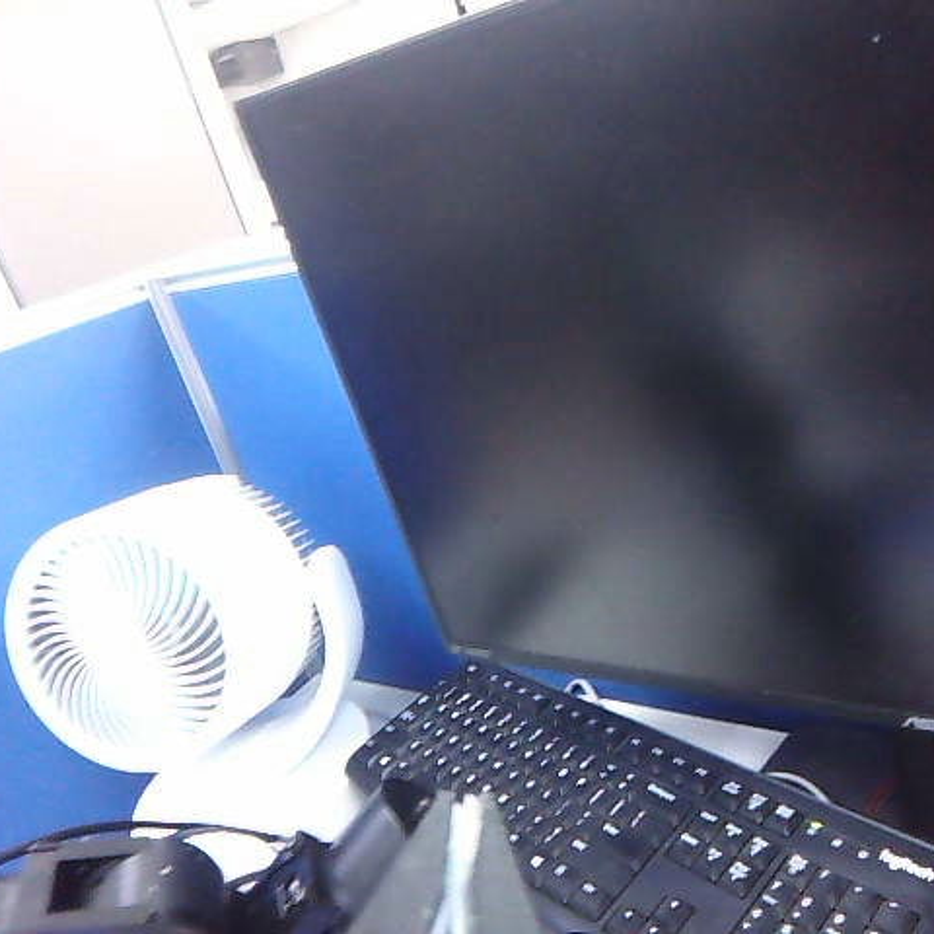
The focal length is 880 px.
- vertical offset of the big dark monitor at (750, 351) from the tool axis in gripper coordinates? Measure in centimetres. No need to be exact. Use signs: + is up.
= -7
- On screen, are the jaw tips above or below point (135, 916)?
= above
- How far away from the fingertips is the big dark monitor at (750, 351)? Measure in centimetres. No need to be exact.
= 30
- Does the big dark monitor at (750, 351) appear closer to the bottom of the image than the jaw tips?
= no
